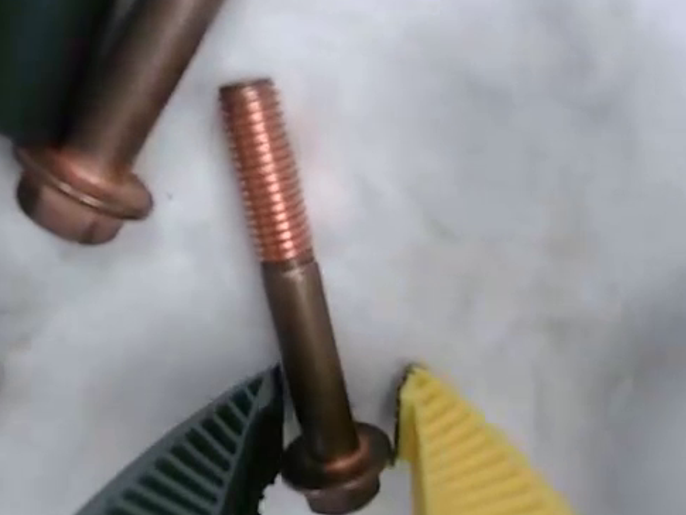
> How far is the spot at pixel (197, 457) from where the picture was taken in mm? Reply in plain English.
Around 95 millimeters.
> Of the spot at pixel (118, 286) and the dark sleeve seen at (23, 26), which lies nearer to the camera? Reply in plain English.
The dark sleeve seen at (23, 26) sits closer.
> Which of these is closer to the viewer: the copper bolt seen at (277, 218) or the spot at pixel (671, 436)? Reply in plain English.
The copper bolt seen at (277, 218) is closer to the camera.
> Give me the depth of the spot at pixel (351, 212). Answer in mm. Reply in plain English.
That's 103 millimeters.
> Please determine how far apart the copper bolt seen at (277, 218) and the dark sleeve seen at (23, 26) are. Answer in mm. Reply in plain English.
About 41 millimeters, straight-line.
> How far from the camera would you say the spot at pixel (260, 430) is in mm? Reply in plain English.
Close to 105 millimeters.
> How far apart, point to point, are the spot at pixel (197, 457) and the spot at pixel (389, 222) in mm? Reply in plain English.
About 47 millimeters, straight-line.
